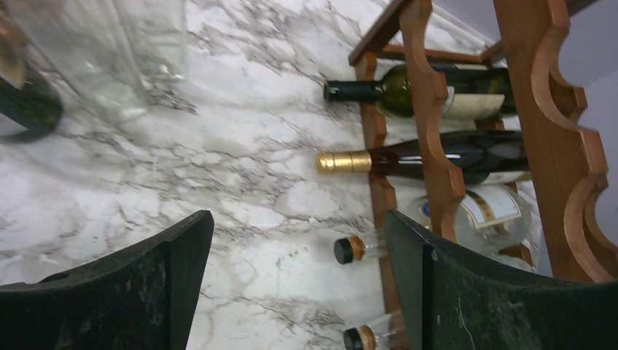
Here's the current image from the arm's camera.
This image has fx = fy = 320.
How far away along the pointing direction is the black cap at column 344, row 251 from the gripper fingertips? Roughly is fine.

3 in

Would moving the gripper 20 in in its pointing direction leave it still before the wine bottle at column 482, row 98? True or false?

false

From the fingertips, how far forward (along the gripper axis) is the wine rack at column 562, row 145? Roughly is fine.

2 in

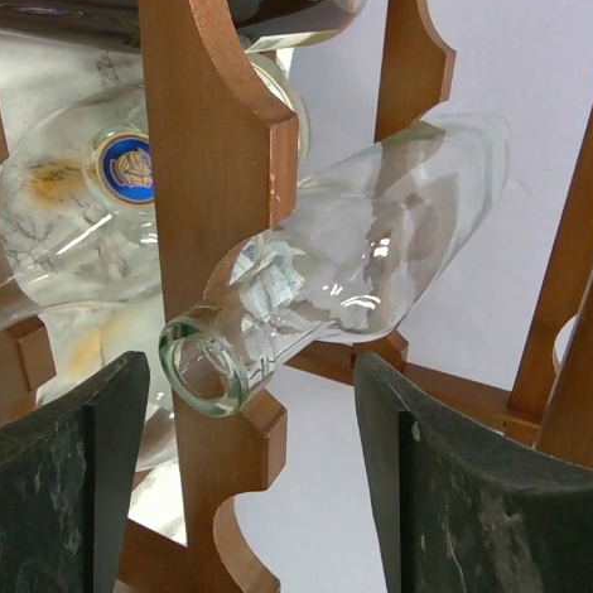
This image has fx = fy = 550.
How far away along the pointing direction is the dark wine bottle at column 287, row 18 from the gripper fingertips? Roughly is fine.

8 in

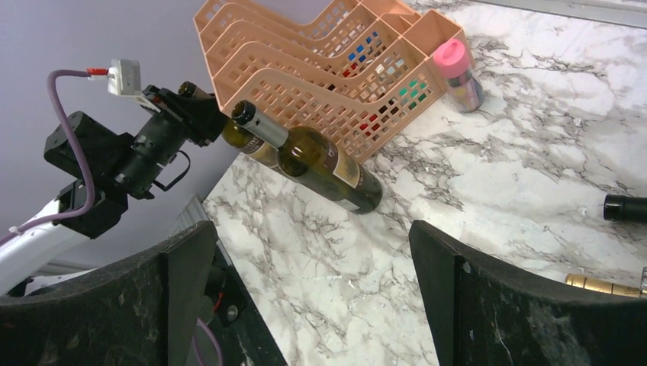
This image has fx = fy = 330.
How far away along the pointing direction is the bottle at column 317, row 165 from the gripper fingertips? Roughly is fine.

9 in

